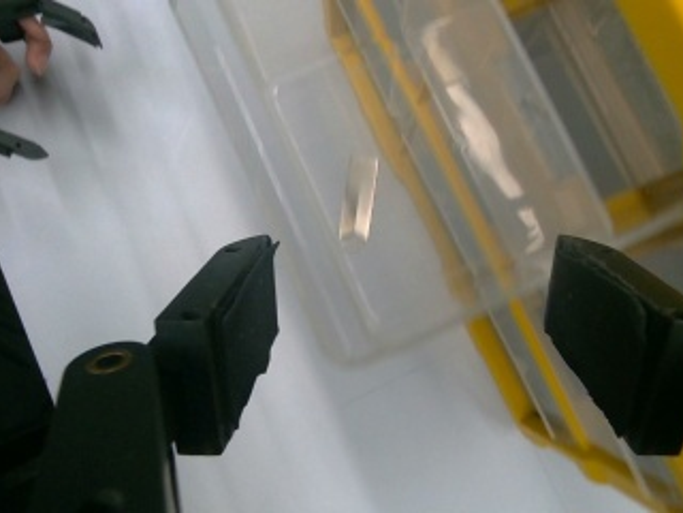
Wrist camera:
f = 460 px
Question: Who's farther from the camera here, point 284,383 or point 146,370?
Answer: point 284,383

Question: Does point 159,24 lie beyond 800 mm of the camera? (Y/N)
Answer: N

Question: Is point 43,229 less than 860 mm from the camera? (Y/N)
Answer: Y

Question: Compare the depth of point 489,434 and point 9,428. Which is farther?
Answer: point 9,428

